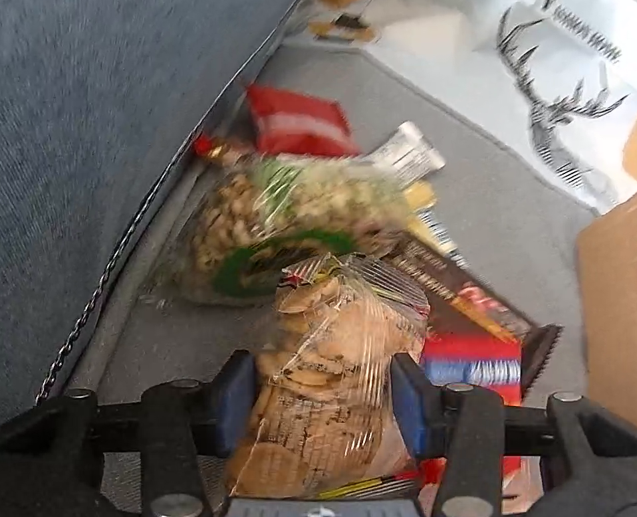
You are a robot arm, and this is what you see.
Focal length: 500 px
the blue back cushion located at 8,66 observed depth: 73 mm
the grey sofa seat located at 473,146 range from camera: 362 mm
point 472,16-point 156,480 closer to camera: point 156,480
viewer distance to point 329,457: 139 mm
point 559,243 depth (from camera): 351 mm
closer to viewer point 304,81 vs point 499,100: point 304,81
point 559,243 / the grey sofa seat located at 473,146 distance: 101 mm
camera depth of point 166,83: 139 mm
